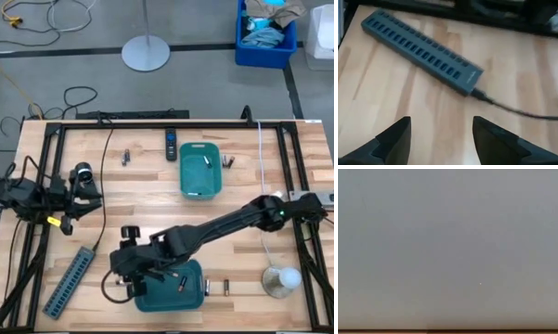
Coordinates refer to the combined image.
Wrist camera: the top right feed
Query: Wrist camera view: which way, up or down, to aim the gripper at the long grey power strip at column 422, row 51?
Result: up
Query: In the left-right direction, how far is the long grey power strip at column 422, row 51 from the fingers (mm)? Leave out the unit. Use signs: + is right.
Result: -16
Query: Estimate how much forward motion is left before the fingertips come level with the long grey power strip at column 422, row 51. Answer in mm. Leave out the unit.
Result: 195
